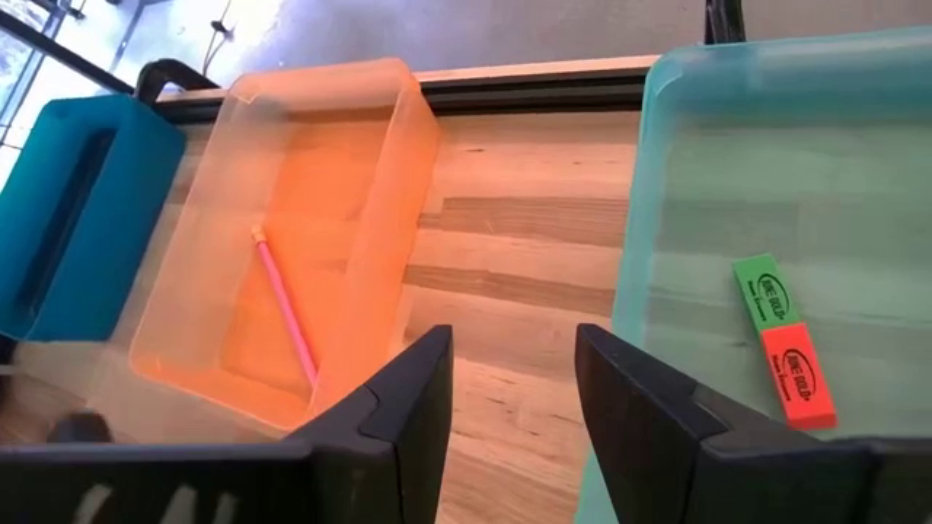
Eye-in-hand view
Input: Find the true width of the green eraser seen at (x=772, y=307). (Unit: cm)
Output: 2.1
Input: Can u tell how long the orange eraser seen at (x=804, y=393) is
(Unit: cm)
Output: 5.1
Input: How long is the green eraser seen at (x=772, y=307) in reality, in cm?
Output: 3.9
Input: Depth-wise, which is further back, the long salmon-pink stick seen at (x=273, y=271) or the orange eraser seen at (x=804, y=393)?
Output: long salmon-pink stick
